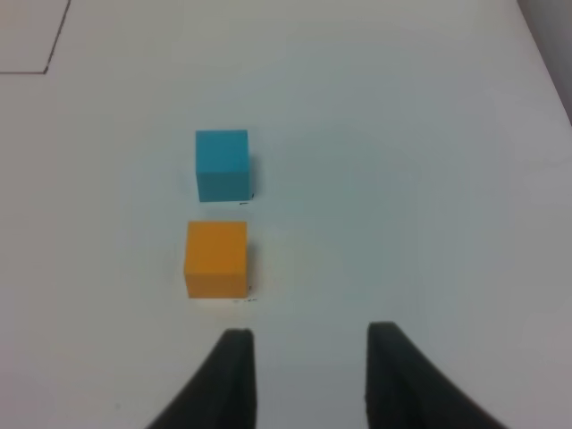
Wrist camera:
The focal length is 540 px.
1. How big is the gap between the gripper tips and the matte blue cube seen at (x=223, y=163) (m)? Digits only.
0.301
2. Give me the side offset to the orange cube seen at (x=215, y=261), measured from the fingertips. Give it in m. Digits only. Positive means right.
-0.043
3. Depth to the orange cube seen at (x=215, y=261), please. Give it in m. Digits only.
0.360
